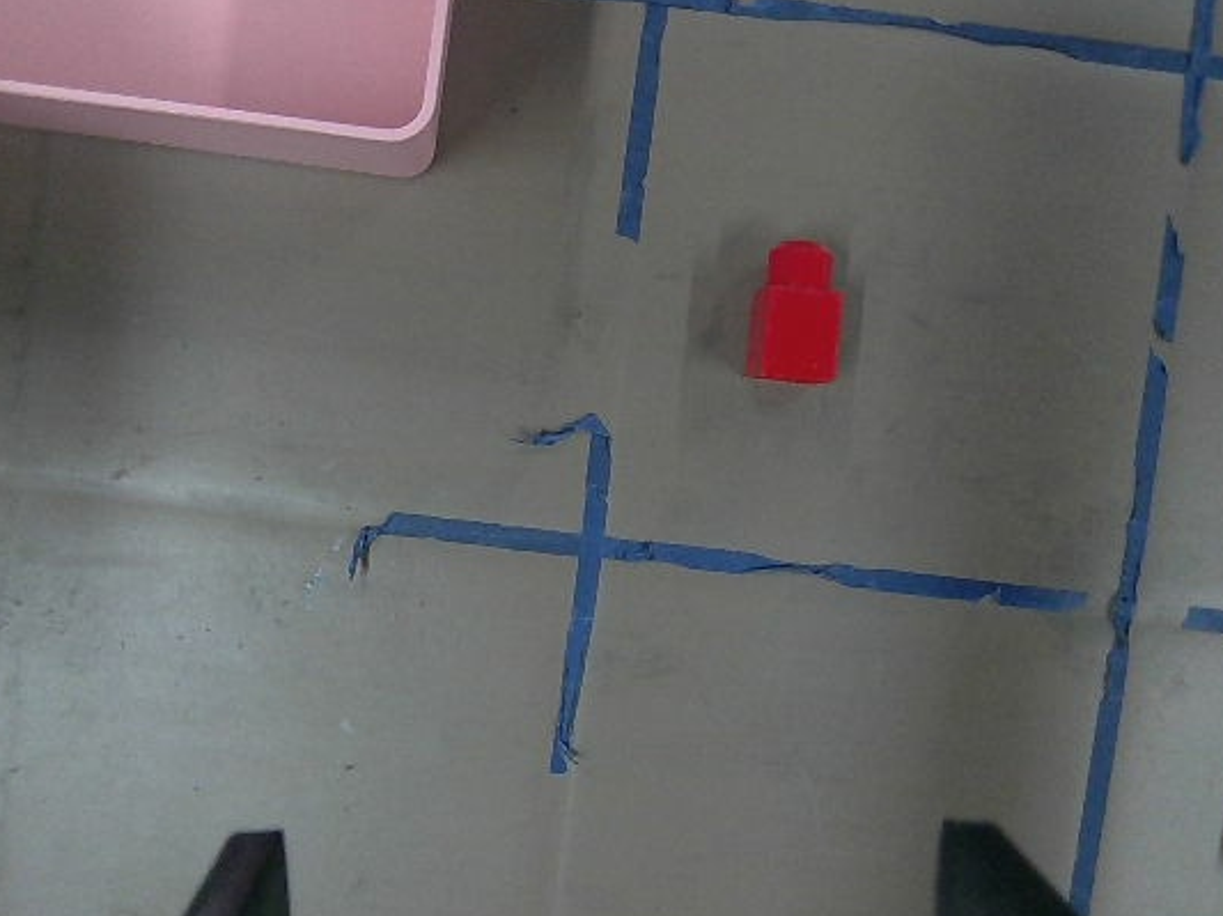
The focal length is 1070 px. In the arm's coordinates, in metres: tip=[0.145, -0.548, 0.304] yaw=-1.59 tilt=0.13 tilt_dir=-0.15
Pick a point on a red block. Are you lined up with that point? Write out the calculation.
Red block: pixel (801, 306)
Where the gripper would land: (548, 610)
Gap right in the picture ≈ 0.106 m
Gap up in the picture ≈ 0.125 m
Picture right, in the arm's axes = (cos(yaw), sin(yaw)) = (cos(-1.59), sin(-1.59)) = (-0.019, -1.000)
Picture up, in the arm's axes = (-sin(yaw), cos(yaw)) = (1.000, -0.019)
Move = gap right · picture right + gap up · picture up = 0.106 · (-0.019, -1.000) + 0.125 · (1.000, -0.019) = (0.123, -0.108) m
Goal = tip + move = (0.145, -0.548) + (0.123, -0.108) = (0.268, -0.656) m
Distance to move = √(0.123² + (-0.108)²) = 0.164 m
Lined up (within 0.02 m)? 0.164 ≥ 0.02, so no
